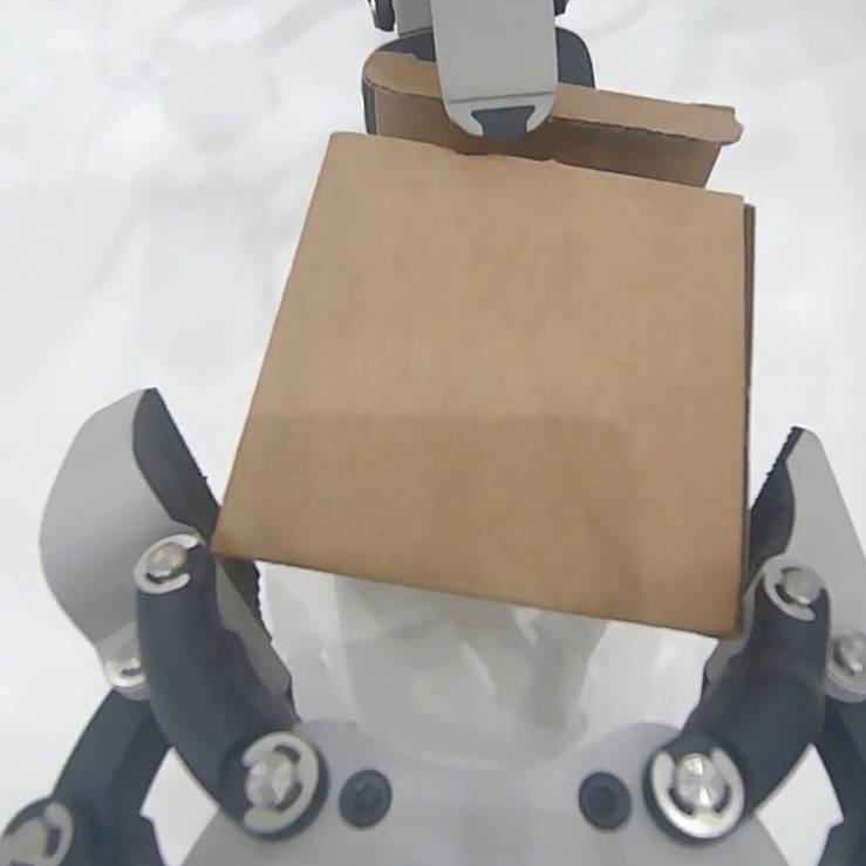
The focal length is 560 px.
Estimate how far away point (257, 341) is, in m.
0.180
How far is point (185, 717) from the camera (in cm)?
6.4
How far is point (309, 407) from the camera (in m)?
0.092
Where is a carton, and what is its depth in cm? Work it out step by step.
Location: (500, 383)
Opposite edges: (281, 301), (747, 377)
Size in pixels = √((747 - 281)² + (377 - 301)²) = 472 px
True size ≈ 8.2 cm
Distance from the camera = focal length × true size / size in pixels = 560 × 8.2 / 472 = 9.7 cm
